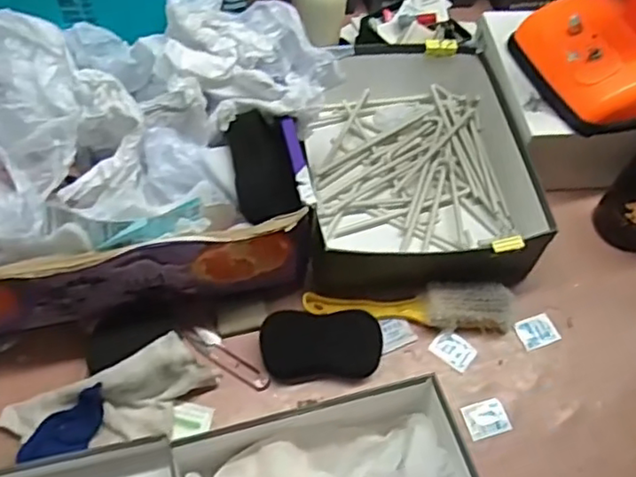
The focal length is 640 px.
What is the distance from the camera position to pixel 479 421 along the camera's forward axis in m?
0.66

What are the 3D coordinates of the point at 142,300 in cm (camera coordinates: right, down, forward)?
(-18.8, 6.6, 68.7)

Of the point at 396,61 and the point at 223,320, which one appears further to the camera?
the point at 396,61

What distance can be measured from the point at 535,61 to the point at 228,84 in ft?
1.21

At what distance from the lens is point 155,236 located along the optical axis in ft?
1.94

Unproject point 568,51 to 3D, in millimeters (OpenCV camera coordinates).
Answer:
(285, -213, 732)

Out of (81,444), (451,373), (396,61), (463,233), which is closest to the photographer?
(81,444)

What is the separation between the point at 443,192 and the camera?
0.80 metres

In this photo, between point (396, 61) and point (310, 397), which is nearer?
point (310, 397)

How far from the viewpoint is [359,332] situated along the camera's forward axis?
2.208 ft

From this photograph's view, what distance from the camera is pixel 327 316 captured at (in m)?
0.67

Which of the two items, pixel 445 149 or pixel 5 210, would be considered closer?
pixel 5 210

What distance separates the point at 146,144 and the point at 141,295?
161mm

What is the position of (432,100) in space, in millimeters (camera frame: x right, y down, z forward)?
(157, -189, 880)

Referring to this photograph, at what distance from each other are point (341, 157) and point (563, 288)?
0.31m

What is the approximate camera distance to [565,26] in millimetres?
744

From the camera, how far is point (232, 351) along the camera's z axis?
676 millimetres

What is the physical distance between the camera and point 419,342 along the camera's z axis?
70.2cm

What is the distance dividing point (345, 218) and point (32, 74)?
0.37 meters

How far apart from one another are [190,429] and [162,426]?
0.095ft

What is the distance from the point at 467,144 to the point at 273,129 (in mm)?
282

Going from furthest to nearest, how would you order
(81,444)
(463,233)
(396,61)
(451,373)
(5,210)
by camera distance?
(396,61), (463,233), (451,373), (81,444), (5,210)

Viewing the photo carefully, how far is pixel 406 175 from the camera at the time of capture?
0.80m
